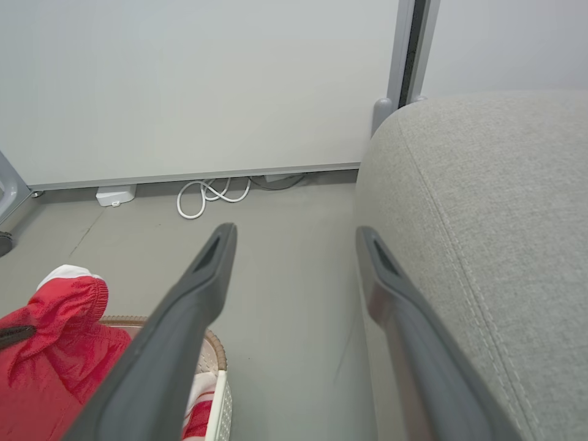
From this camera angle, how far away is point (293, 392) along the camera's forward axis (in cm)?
45.1

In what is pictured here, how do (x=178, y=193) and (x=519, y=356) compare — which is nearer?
(x=519, y=356)

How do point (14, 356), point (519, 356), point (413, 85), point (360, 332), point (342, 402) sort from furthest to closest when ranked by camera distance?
point (413, 85)
point (360, 332)
point (342, 402)
point (14, 356)
point (519, 356)

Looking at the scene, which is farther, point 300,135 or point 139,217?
point 139,217

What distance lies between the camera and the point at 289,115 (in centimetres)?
66.4

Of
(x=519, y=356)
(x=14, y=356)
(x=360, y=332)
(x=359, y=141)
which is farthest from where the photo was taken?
(x=359, y=141)

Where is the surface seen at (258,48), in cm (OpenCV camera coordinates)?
(-7.0, -33.2, 56.9)

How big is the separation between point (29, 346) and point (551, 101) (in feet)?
1.872

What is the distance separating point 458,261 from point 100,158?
813 mm

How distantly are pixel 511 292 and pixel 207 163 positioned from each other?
69.5 cm

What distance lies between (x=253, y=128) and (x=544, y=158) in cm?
56.3

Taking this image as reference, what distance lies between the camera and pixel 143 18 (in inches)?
20.86

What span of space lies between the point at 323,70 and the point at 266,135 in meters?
0.189

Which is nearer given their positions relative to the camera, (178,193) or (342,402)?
(342,402)

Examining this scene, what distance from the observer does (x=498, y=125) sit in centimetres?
28.9

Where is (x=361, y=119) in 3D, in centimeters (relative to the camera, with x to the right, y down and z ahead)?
(15.2, -23.1, 67.4)

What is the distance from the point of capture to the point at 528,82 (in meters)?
0.608

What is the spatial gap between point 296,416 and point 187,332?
44.3 cm

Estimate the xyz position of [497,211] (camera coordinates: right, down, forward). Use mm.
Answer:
(148, -7, 212)

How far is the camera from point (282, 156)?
73.6 cm

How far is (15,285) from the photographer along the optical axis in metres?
0.636

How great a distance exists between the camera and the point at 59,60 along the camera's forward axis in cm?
57.3

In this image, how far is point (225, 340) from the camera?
0.520 m
